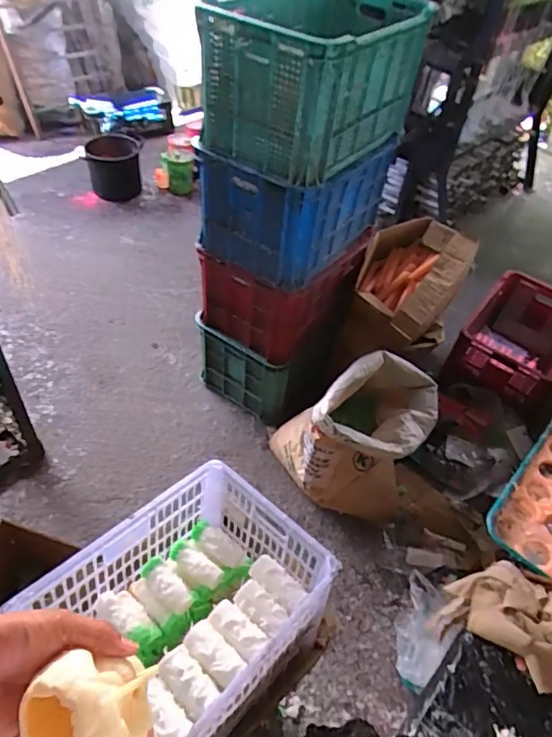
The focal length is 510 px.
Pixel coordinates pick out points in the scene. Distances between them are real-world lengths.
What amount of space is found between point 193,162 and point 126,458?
148.0 centimetres

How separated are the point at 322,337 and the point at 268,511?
2.719 ft

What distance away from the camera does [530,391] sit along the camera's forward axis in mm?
1629

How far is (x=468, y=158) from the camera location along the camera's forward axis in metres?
2.414

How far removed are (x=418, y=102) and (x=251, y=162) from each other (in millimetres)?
1512

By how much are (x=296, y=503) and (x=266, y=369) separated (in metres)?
0.390

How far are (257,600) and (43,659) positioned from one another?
1.595ft

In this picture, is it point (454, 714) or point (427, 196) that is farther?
point (427, 196)

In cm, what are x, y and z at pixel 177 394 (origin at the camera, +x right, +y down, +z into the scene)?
(-32.3, 8.4, 168.0)

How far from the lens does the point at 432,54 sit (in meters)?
2.224

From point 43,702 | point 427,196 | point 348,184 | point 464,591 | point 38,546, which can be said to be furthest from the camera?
point 427,196

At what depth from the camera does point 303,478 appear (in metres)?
1.339

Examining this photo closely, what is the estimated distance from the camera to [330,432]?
47.57 inches

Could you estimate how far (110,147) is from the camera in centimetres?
240.5

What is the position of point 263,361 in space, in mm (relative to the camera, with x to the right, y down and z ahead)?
(-35, -21, 1474)

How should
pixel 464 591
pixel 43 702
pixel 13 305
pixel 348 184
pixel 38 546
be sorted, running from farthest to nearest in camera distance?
pixel 13 305 > pixel 348 184 > pixel 38 546 > pixel 464 591 > pixel 43 702

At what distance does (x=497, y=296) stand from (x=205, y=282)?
3.684 feet

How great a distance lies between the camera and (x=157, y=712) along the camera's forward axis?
685mm

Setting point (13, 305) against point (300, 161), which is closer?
point (300, 161)

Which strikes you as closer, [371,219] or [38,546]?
[38,546]

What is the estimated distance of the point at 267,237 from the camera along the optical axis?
4.028 feet

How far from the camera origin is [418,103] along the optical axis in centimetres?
229.8

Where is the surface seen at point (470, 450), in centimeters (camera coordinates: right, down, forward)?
(58.2, 24.5, 154.2)
